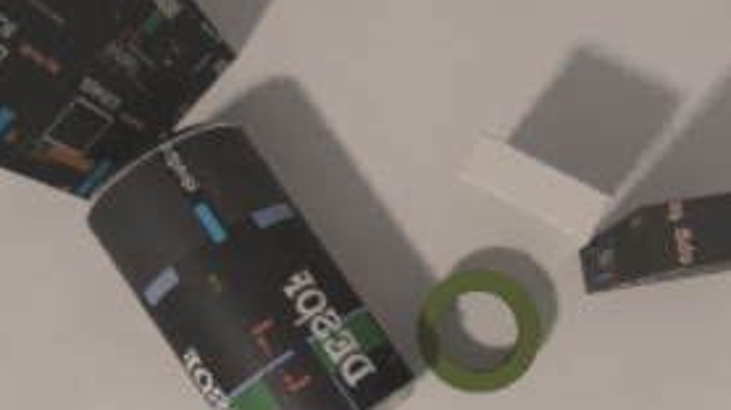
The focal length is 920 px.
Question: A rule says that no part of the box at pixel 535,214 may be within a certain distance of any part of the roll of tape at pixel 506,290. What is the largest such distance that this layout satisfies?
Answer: Roughly 14 millimeters

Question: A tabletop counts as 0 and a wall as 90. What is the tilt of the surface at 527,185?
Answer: Roughly 0 degrees

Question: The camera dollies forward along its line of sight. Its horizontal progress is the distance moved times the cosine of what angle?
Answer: Roughly 80 degrees

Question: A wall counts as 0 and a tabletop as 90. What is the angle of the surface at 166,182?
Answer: Roughly 83 degrees

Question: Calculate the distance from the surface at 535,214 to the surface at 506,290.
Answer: Roughly 77 millimeters

